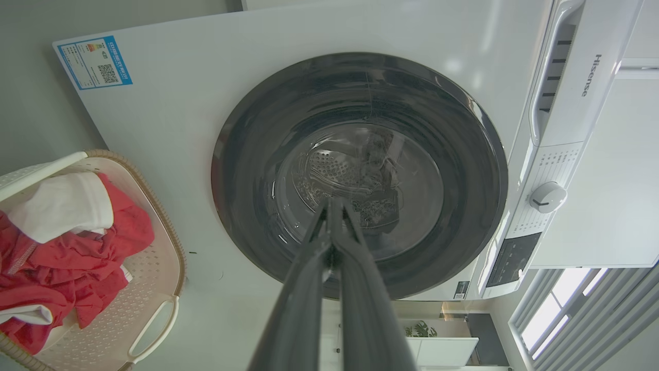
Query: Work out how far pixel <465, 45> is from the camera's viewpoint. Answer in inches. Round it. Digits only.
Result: 13
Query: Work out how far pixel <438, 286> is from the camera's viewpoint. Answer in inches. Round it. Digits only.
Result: 22
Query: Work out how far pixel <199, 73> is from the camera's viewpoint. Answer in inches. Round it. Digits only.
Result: 15
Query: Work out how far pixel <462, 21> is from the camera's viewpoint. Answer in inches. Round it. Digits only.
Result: 12
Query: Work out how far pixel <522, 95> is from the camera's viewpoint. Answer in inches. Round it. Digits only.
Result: 14
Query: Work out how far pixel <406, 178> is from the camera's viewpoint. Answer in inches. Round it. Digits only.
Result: 18
